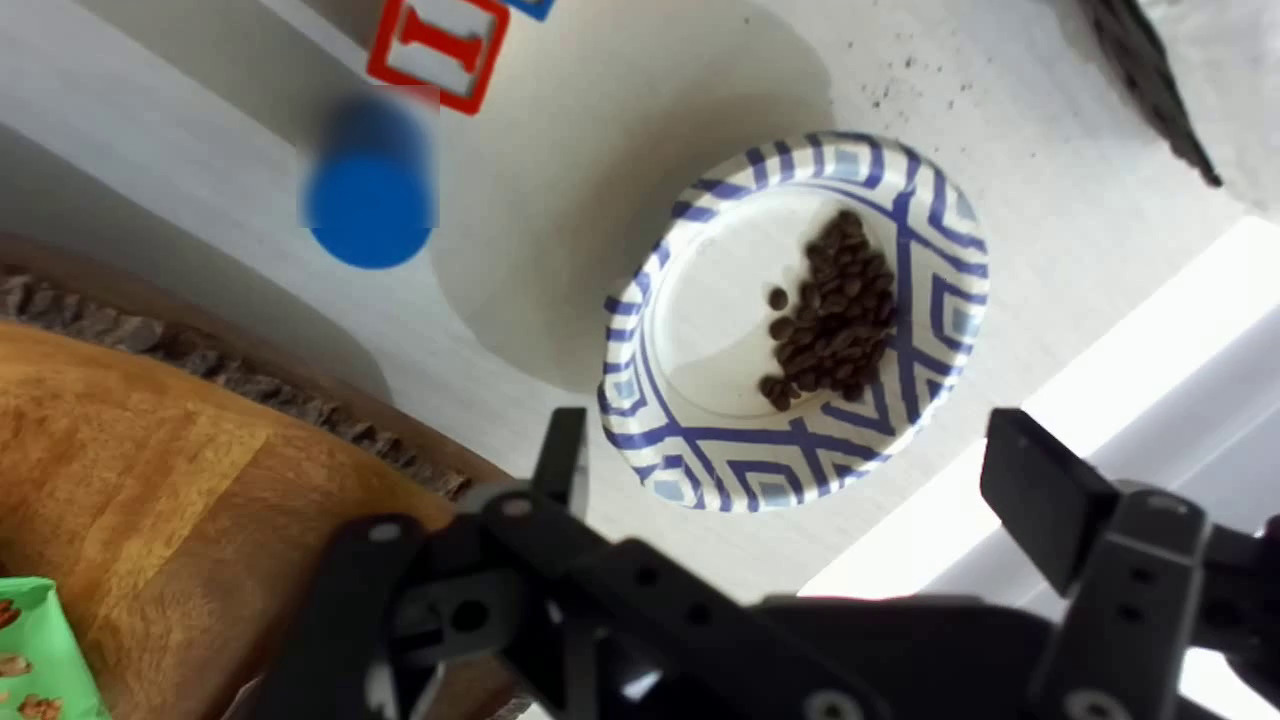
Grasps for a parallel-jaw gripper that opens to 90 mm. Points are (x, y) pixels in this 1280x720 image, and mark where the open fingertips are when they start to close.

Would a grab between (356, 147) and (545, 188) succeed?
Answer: No

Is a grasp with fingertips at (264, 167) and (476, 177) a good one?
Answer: Yes

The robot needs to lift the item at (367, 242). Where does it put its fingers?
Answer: [[272, 155], [470, 194]]

